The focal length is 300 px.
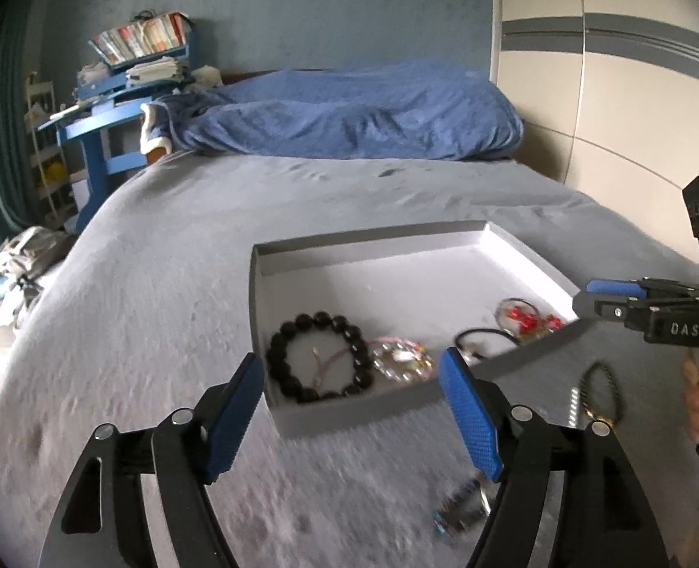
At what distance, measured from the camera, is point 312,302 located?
0.884ft

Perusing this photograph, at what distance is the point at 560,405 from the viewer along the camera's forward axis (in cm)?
17.2

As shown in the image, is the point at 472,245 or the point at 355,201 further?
the point at 355,201

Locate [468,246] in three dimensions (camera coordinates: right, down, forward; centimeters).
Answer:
(15.3, -4.8, 36.2)

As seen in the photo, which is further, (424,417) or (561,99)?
(561,99)

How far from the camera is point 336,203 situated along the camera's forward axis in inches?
19.30

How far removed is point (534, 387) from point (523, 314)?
0.258 ft

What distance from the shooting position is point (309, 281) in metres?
0.30

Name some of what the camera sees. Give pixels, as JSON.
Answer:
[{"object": "black bead bracelet", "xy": [319, 355]}, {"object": "gold clasp", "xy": [602, 396]}, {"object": "pink beaded bracelet", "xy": [402, 360]}]

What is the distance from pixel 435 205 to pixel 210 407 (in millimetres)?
506

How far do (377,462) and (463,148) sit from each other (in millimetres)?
1012

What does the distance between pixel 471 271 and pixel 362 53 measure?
170.4 cm

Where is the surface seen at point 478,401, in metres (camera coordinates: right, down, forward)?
(0.038, 0.035, 0.079)

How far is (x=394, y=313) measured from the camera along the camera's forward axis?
0.857 feet

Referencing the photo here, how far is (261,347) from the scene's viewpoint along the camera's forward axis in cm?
19.3

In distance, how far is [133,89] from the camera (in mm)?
795

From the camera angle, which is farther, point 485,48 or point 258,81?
point 485,48

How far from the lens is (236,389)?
87mm
